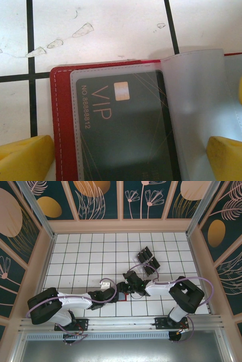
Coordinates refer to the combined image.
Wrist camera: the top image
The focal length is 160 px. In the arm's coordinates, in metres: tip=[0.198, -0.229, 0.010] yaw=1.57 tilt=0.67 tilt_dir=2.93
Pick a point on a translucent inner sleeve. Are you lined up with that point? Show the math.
Translucent inner sleeve: pixel (199, 97)
Spot straight below the gripper: (129, 143)
Error right in the image ≈ 0.043 m
Error up in the image ≈ 0.027 m
Image right, in the arm's axes = (cos(yaw), sin(yaw)) = (cos(1.57), sin(1.57)) = (0.001, 1.000)
Image up, in the arm's axes = (-sin(yaw), cos(yaw)) = (-1.000, 0.001)
Move = error right × image right + error up × image up = 0.043 × (0.001, 1.000) + 0.027 × (-1.000, 0.001) = (-0.027, 0.043) m
New position = tip + move = (0.198, -0.229) + (-0.027, 0.043) = (0.171, -0.186) m
Distance to move = √((-0.027)² + 0.043²) = 0.051 m
Lined up (within 0.02 m)? 0.051 ≥ 0.02, so no
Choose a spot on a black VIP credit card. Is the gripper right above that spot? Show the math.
Black VIP credit card: pixel (124, 125)
Spot straight below the gripper: (129, 143)
Error right in the image ≈ -0.003 m
Error up in the image ≈ 0.011 m
Image right, in the arm's axes = (cos(yaw), sin(yaw)) = (cos(1.57), sin(1.57)) = (0.001, 1.000)
Image up, in the arm's axes = (-sin(yaw), cos(yaw)) = (-1.000, 0.001)
Move = error right × image right + error up × image up = -0.003 × (0.001, 1.000) + 0.011 × (-1.000, 0.001) = (-0.011, -0.003) m
New position = tip + move = (0.198, -0.229) + (-0.011, -0.003) = (0.187, -0.232) m
Distance to move = √((-0.011)² + (-0.003)²) = 0.011 m
Lined up (within 0.02 m)? 0.011 < 0.02, so yes
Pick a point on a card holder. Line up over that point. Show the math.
Card holder: pixel (64, 121)
Spot straight below the gripper: (129, 143)
Error right in the image ≈ -0.038 m
Error up in the image ≈ 0.013 m
Image right, in the arm's axes = (cos(yaw), sin(yaw)) = (cos(1.57), sin(1.57)) = (0.001, 1.000)
Image up, in the arm's axes = (-sin(yaw), cos(yaw)) = (-1.000, 0.001)
Move = error right × image right + error up × image up = -0.038 × (0.001, 1.000) + 0.013 × (-1.000, 0.001) = (-0.013, -0.038) m
New position = tip + move = (0.198, -0.229) + (-0.013, -0.038) = (0.185, -0.267) m
Distance to move = √((-0.013)² + (-0.038)²) = 0.040 m
Already lined up (within 0.02 m)? 0.040 ≥ 0.02, so no
